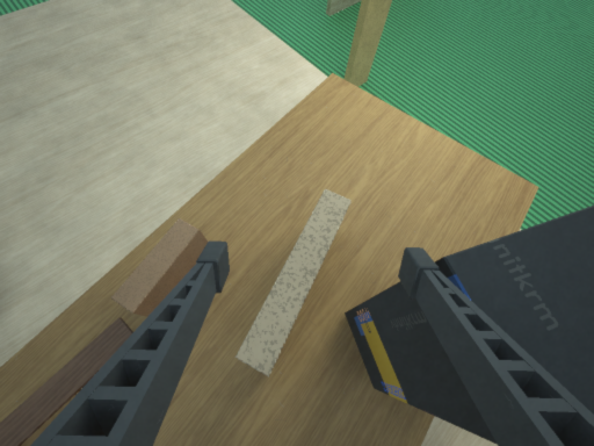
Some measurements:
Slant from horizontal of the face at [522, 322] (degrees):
0
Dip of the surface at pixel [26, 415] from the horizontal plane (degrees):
0
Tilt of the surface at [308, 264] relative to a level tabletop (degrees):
0
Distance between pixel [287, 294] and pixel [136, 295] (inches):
5.3
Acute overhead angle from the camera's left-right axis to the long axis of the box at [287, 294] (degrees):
64
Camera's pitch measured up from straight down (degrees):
25
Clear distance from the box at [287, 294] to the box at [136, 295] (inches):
3.7
